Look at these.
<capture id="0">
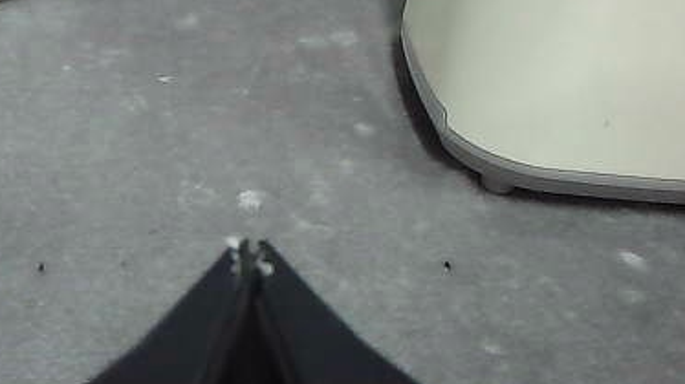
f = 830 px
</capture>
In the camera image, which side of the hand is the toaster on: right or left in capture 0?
right
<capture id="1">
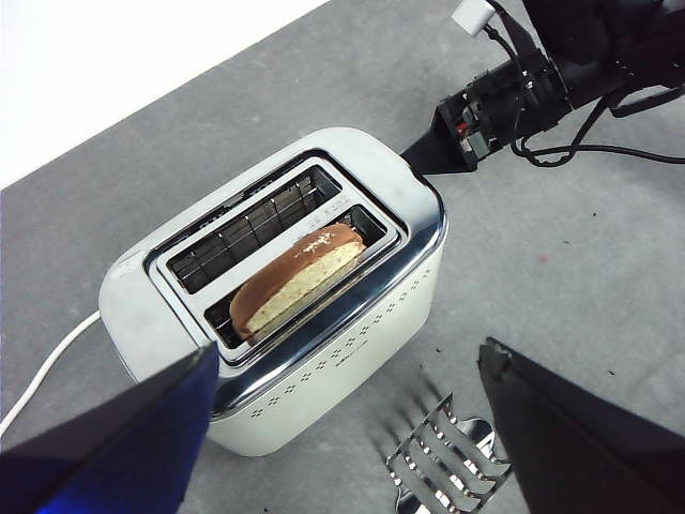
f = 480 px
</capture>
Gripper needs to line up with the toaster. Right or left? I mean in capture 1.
left
